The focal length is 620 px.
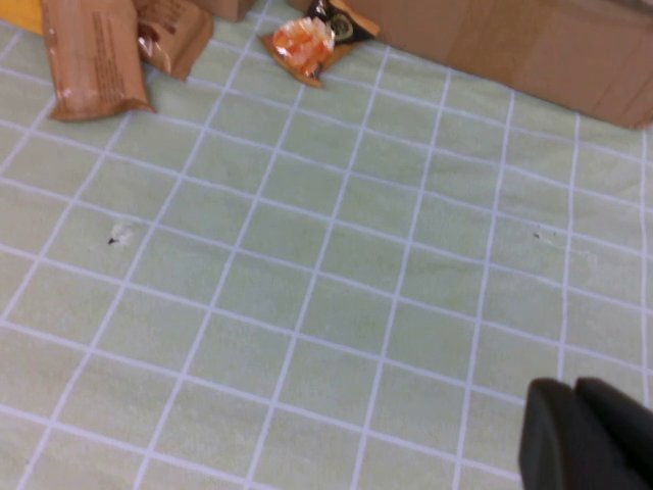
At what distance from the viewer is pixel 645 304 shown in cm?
37.9

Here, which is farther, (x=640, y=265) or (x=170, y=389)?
(x=640, y=265)

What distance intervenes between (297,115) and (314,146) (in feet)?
0.093

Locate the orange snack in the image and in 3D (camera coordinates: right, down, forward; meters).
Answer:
[305, 41], at (-0.013, -0.152, 0.433)

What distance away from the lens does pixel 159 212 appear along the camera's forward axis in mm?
366

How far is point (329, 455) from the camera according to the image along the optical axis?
307 mm

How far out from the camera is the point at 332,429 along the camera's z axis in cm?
31.4

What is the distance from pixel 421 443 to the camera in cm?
31.7

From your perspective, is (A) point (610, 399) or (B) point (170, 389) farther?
(B) point (170, 389)

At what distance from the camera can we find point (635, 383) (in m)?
0.351

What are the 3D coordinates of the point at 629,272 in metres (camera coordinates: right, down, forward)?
(0.191, 0.008, 0.390)

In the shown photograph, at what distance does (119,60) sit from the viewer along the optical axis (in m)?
0.395

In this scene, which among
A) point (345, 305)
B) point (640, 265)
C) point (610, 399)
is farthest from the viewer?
point (640, 265)

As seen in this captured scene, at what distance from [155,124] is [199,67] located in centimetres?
6.0

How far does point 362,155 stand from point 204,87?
4.66 inches

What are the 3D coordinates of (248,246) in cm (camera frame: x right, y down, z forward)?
(-4.4, -0.8, 36.2)

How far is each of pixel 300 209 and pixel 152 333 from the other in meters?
0.116

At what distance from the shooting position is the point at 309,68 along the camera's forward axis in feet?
1.412
